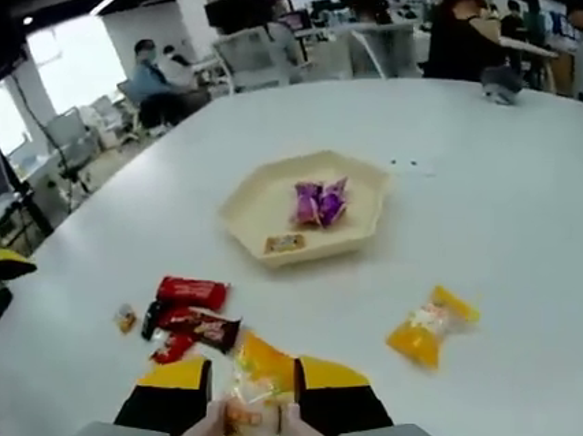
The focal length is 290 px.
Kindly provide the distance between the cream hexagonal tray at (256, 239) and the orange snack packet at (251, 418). 25.3 cm
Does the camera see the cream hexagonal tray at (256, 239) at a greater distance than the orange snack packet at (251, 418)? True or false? True
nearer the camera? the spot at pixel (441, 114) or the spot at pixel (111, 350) The spot at pixel (111, 350)
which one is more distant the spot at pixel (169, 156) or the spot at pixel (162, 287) The spot at pixel (169, 156)
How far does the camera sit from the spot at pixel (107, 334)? 26.7 cm
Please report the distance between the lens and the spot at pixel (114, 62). 416.5 cm
